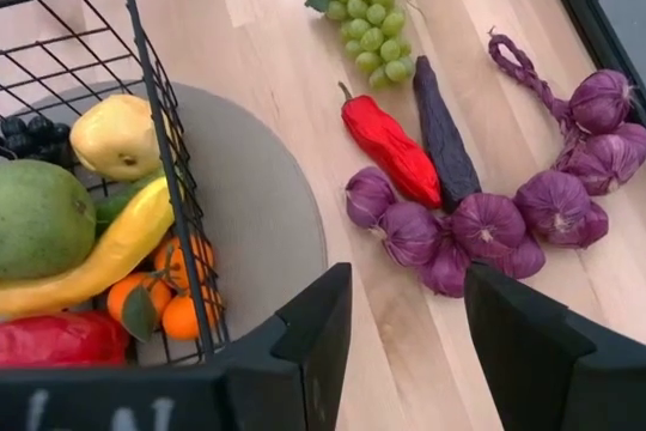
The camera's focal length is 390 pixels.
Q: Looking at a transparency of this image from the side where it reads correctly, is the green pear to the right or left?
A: Left.
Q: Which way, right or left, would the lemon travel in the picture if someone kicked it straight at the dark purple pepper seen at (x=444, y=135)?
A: Right.
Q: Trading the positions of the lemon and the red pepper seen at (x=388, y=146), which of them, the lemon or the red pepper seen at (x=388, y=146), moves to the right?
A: The lemon.
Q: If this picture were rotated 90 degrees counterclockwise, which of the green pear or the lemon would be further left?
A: The lemon.
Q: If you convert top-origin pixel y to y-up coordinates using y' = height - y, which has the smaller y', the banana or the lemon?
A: The banana.
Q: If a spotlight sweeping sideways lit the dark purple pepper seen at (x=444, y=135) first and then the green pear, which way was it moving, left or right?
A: Left.
